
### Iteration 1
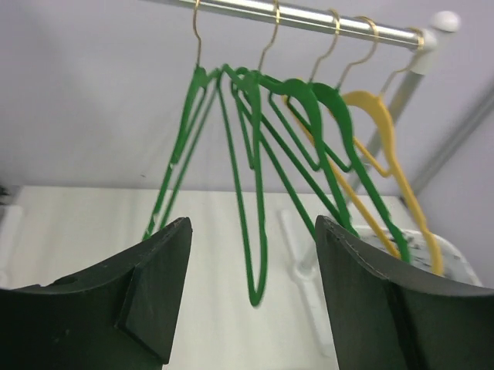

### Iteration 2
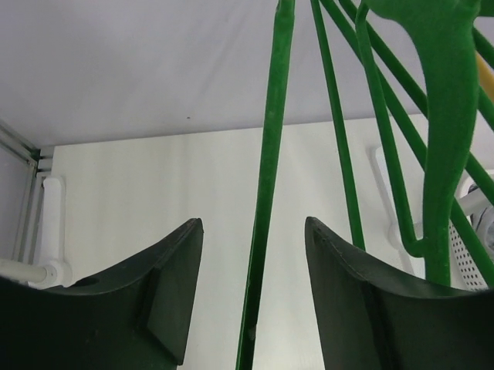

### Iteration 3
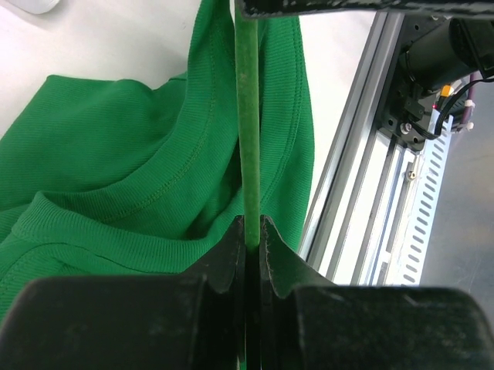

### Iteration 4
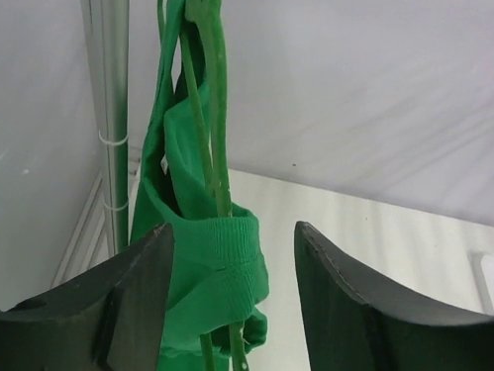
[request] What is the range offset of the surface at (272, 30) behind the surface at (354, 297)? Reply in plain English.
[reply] The range offset of the surface at (272, 30) beyond the surface at (354, 297) is 0.43 metres.
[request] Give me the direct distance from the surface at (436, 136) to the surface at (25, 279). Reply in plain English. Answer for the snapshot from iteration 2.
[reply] In the real scene, the surface at (436, 136) and the surface at (25, 279) are separated by 0.54 metres, point to point.
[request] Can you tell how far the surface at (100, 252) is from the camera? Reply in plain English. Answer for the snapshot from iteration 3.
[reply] The depth at the surface at (100, 252) is 0.19 metres.
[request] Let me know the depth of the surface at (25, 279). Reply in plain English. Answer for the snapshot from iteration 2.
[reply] The surface at (25, 279) is at a depth of 0.44 metres.
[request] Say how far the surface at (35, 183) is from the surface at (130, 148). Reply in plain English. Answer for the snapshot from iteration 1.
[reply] The segment joining the surface at (35, 183) and the surface at (130, 148) has a length of 0.27 metres.
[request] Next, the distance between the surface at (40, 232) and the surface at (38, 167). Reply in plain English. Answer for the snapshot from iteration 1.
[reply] The direct distance between the surface at (40, 232) and the surface at (38, 167) works out to 0.16 metres.
